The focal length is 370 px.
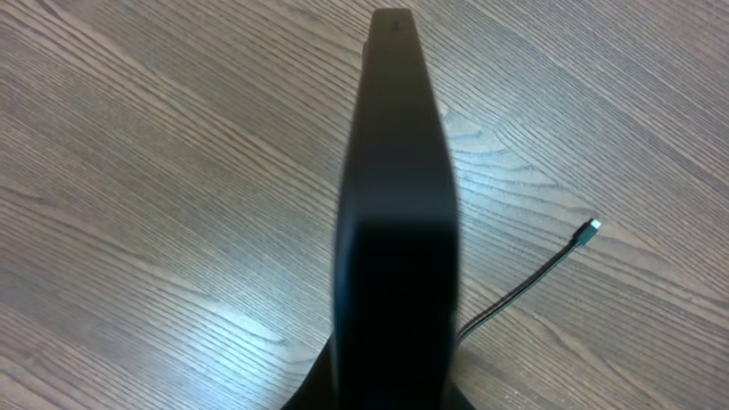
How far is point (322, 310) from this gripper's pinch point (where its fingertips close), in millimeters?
295

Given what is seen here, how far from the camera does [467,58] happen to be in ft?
1.125

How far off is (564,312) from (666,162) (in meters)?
0.180

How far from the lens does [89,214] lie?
0.358 metres

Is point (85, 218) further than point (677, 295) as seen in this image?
No

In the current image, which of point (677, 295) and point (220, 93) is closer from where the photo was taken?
point (220, 93)

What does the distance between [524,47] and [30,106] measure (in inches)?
18.25

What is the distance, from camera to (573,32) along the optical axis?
341 mm

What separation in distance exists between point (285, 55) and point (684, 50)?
0.374 metres

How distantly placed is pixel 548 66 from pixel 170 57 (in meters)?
0.351

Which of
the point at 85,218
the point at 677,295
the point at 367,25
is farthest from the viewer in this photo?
the point at 677,295

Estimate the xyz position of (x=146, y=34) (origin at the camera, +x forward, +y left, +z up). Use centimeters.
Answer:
(33.4, 20.0, 15.6)

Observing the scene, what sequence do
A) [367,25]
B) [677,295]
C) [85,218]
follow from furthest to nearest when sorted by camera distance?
[677,295] → [85,218] → [367,25]

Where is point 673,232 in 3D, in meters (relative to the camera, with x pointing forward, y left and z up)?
(0.373, -0.313, -0.028)

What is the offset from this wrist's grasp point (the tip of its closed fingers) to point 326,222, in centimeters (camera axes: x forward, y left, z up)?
(26.9, 3.8, 1.7)

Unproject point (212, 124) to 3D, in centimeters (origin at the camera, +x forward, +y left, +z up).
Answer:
(34.7, 14.4, 7.6)

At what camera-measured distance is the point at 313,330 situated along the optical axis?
15.02 inches

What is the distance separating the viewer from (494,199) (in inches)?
14.31

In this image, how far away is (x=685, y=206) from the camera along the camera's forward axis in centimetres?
36.9

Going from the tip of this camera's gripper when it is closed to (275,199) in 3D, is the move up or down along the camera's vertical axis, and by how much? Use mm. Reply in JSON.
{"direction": "up", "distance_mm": 39}

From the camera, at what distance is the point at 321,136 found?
35.1 centimetres

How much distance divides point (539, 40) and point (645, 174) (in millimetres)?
170

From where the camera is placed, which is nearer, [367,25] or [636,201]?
[367,25]

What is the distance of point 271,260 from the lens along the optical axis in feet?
1.210

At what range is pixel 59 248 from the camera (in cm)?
36.3

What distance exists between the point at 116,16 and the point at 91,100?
8.0 centimetres

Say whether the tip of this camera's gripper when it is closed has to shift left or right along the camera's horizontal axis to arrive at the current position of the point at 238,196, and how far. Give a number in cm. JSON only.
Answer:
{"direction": "left", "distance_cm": 12.2}
